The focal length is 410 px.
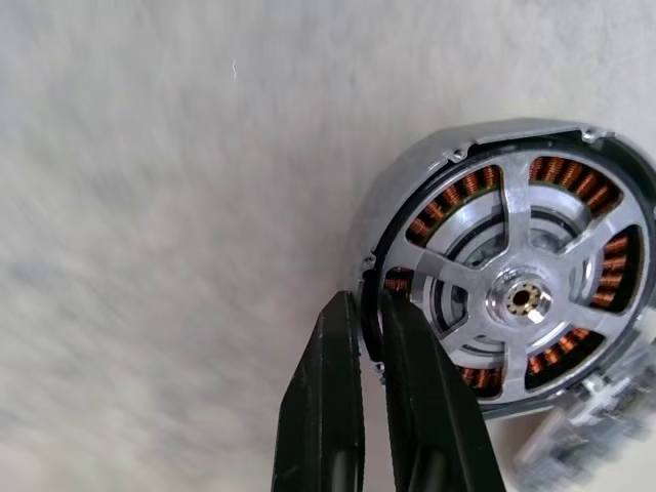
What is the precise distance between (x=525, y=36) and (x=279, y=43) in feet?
0.280

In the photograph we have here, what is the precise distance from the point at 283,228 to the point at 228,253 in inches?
0.69

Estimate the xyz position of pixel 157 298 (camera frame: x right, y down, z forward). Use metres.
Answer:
(-0.044, 0.014, 0.108)

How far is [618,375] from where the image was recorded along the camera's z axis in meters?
0.110

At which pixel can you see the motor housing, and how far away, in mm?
(410, 189), 91 mm

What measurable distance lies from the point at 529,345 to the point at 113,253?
0.109 meters

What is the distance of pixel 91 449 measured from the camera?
4.26 inches

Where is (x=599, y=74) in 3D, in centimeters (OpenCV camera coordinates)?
(10.2, -6.4, 14.7)

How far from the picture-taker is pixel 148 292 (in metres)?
0.107

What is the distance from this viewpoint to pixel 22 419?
0.102 m

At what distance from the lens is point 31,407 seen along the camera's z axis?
102 millimetres

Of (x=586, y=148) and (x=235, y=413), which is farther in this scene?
(x=235, y=413)

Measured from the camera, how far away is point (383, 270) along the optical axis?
0.093m

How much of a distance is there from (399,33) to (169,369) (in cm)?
11.9

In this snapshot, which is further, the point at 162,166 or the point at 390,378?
the point at 162,166

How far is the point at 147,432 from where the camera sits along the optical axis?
111mm

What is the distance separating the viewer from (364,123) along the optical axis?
4.90 inches
